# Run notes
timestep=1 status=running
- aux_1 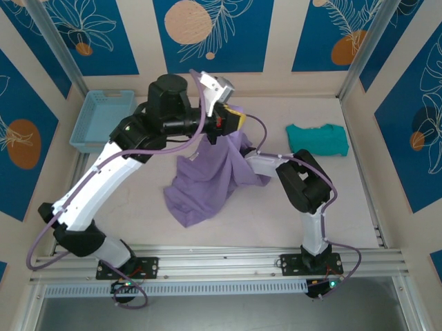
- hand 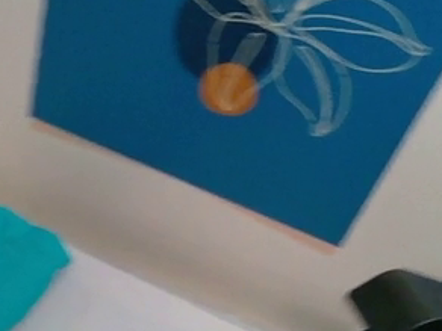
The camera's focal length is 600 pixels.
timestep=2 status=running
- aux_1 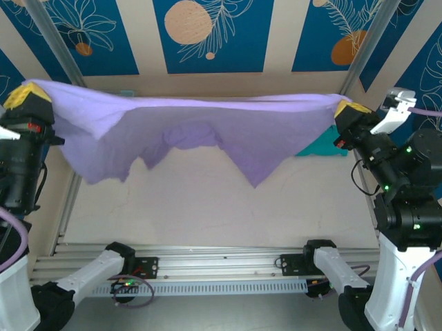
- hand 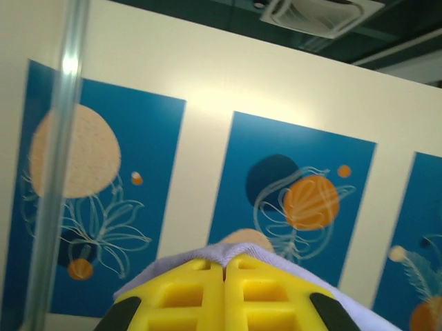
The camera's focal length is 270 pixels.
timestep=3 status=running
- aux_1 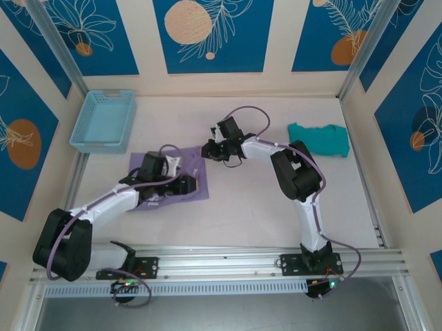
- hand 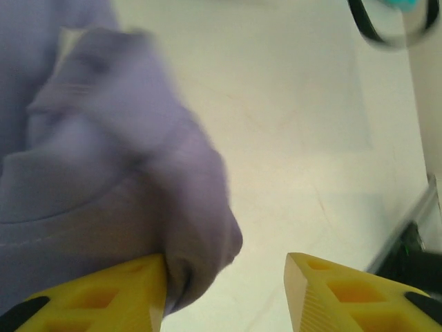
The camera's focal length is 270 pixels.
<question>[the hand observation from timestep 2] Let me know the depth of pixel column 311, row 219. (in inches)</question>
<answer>It's about 29.8 in away.</answer>
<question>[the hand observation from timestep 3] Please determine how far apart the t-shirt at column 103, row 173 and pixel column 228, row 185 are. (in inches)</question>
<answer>My estimate is 5.0 in.</answer>
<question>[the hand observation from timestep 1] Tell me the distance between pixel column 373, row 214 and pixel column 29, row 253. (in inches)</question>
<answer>About 15.5 in apart.</answer>
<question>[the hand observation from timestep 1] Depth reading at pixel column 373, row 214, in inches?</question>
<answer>About 27.1 in.</answer>
